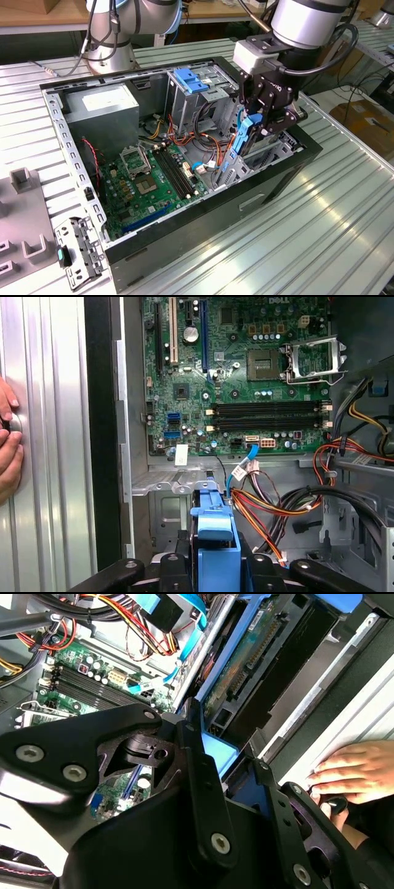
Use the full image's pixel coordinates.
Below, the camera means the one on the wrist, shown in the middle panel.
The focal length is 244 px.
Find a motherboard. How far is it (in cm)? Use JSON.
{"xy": [185, 389], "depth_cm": 32.9}
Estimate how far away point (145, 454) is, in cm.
33.2
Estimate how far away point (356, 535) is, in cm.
33.4
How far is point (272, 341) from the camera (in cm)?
32.3
